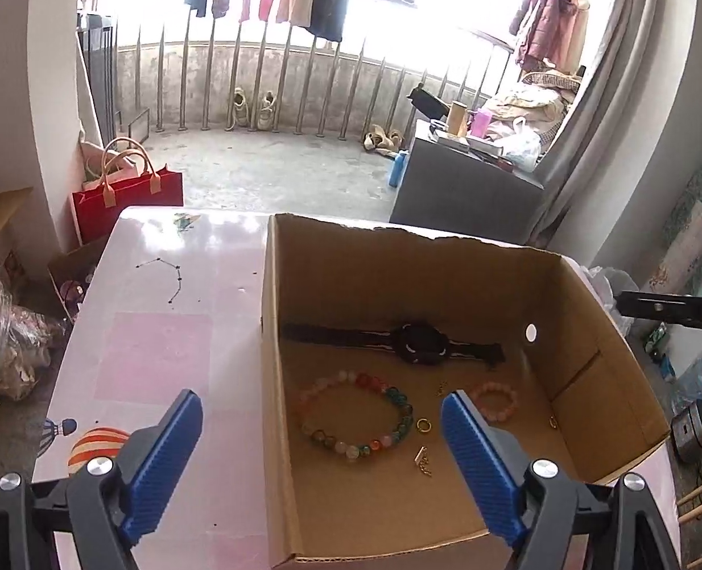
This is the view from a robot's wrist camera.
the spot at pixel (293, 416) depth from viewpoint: 0.236 m.
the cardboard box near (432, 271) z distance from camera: 0.283 m.
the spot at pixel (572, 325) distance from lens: 0.280 m.
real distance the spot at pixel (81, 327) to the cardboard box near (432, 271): 0.308 m.
